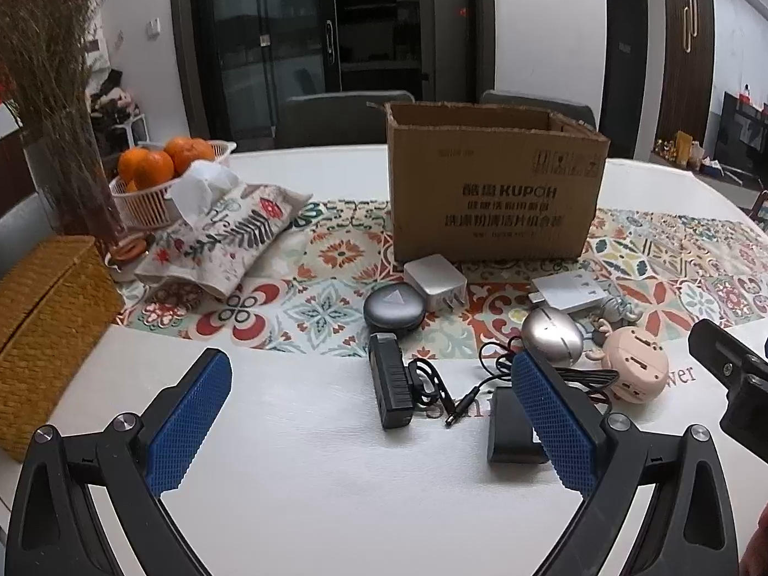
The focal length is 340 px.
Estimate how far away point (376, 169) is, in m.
0.625
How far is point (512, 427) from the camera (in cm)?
18.3
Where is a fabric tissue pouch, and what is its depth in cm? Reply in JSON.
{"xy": [226, 233], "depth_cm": 34.4}
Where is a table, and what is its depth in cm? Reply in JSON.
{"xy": [320, 487], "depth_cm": 18.2}
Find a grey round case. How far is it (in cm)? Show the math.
Pixel: (395, 307)
Endpoints: (363, 310), (426, 310)
Apparent size = 426 - 363 = 63 px
True size ≈ 5.3 cm
Depth = focal length * true size / apparent size = 340 * 5.3 / 63 = 28.6 cm
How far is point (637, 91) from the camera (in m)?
2.069
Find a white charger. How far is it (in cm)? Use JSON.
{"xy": [434, 281], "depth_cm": 31.4}
